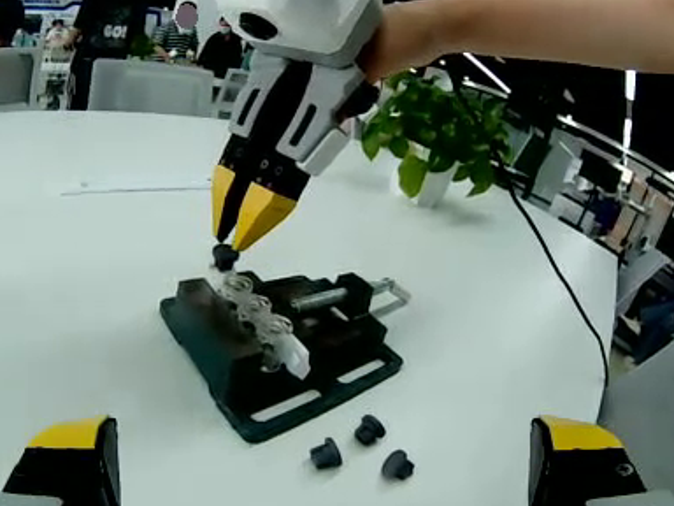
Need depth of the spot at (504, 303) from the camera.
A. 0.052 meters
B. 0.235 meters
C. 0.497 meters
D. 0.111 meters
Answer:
C
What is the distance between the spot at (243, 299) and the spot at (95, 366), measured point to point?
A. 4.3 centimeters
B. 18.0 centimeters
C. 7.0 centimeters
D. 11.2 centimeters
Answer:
D
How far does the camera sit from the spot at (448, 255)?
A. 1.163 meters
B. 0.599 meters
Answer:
B
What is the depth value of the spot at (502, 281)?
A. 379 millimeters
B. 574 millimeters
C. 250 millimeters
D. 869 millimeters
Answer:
B
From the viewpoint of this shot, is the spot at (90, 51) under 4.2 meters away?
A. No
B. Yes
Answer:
B
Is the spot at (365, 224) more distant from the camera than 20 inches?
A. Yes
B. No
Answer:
A
